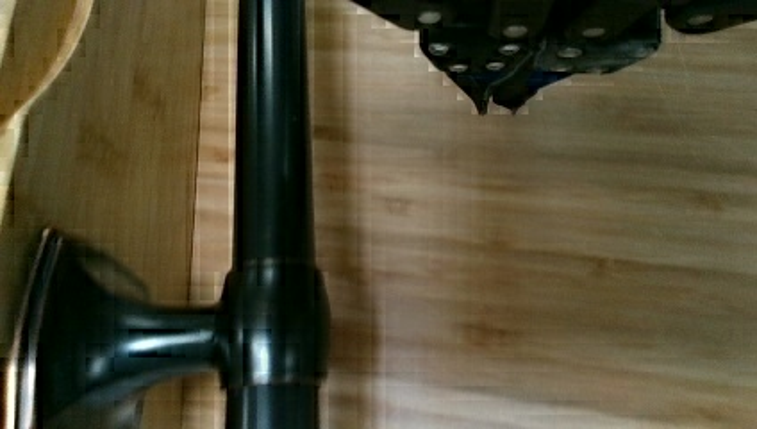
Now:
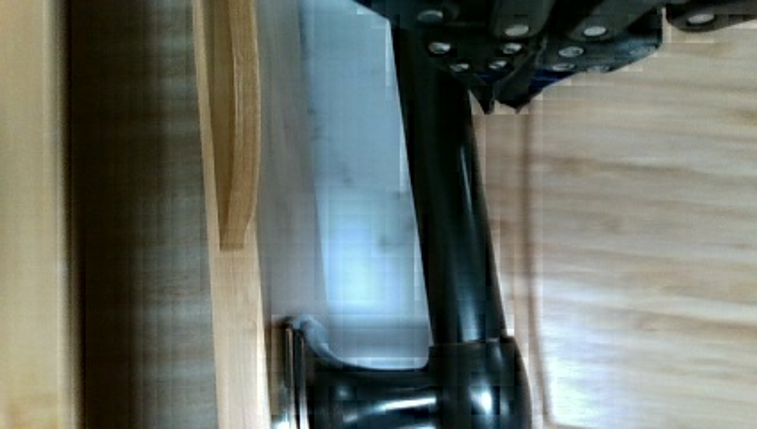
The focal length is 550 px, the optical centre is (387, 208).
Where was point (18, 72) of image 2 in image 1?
out of view
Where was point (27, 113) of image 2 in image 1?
out of view
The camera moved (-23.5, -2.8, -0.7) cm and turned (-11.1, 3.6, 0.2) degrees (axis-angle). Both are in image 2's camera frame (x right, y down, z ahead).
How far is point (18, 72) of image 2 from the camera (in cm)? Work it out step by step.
Match in image 1: out of view, so can't triangulate
Depth by eye ≈ 12.8 cm
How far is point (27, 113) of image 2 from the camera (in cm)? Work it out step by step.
Match in image 1: out of view, so can't triangulate
Depth by eye ≈ 12.6 cm
